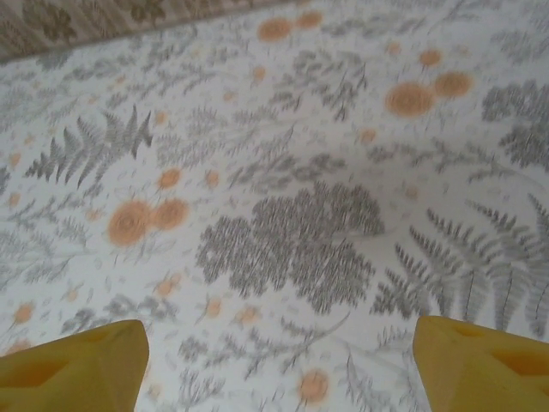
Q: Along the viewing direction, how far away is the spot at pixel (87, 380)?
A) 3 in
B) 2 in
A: A)
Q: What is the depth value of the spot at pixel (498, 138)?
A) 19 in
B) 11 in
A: B)
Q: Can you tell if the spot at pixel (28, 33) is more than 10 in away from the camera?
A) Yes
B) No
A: A)
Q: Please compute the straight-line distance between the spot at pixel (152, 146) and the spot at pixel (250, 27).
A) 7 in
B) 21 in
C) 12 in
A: A)
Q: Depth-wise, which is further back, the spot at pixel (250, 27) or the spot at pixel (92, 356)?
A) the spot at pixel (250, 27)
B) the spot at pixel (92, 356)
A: A)
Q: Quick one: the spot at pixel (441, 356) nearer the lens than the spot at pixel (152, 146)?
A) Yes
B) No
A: A)
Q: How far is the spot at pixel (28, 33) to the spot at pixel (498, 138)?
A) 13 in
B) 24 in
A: B)
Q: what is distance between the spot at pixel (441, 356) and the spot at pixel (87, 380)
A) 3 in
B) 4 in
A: A)
